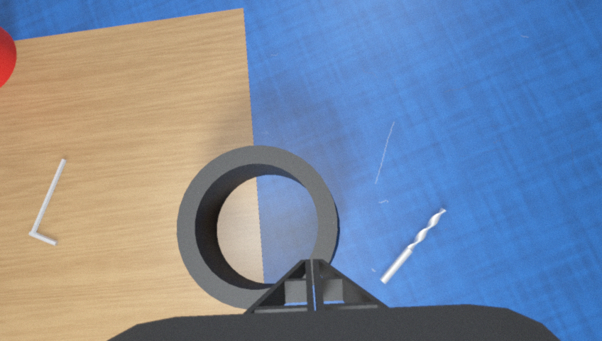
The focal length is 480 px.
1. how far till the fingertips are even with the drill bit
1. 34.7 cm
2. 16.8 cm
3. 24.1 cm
2
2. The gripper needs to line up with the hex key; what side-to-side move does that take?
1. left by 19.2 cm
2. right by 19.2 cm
1
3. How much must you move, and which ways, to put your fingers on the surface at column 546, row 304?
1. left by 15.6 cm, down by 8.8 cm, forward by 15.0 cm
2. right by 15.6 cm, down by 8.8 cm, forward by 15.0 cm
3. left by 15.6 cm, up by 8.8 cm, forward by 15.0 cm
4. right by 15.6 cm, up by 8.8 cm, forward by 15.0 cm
2
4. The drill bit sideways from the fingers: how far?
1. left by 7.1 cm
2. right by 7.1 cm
2
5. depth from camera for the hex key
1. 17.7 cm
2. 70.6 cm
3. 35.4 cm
3
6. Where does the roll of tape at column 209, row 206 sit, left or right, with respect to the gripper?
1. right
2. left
2
